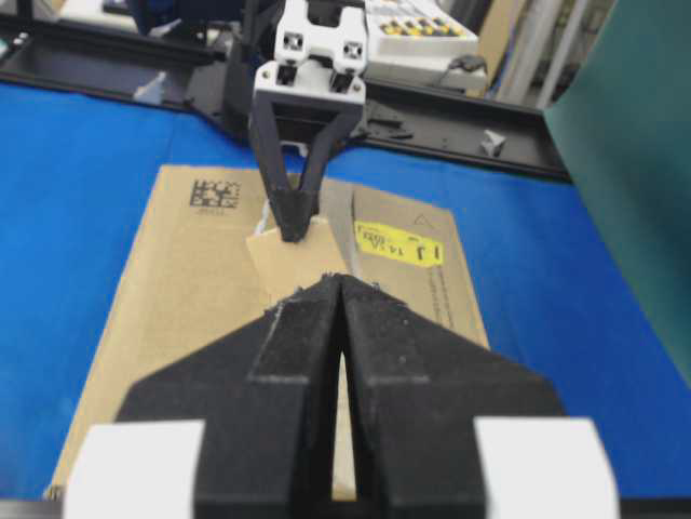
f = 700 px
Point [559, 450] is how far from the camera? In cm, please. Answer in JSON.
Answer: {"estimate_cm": 8.0}
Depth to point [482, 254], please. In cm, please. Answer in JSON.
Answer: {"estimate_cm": 68.1}
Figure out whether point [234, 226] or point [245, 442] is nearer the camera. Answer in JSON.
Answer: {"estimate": "point [245, 442]"}
